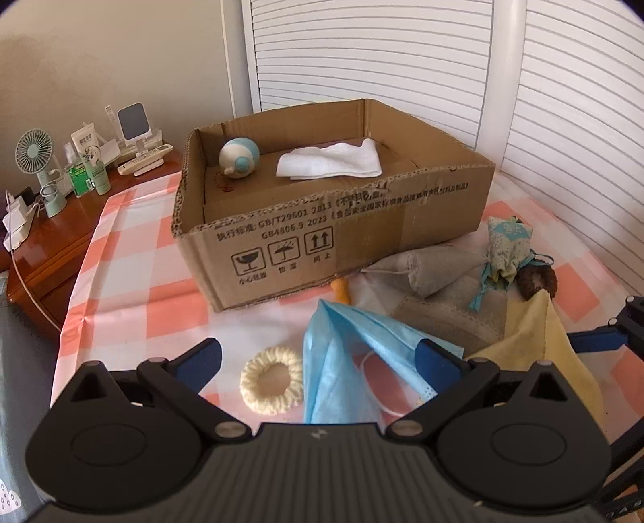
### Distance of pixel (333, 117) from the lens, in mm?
~377 millimetres

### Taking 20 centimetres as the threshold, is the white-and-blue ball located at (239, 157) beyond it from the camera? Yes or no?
yes

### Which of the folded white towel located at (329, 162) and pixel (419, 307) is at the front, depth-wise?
pixel (419, 307)

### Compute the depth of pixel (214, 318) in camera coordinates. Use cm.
~21.0 centimetres

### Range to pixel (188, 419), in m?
~0.060 metres

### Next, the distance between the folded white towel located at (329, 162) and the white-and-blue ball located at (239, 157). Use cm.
~9.6 centimetres

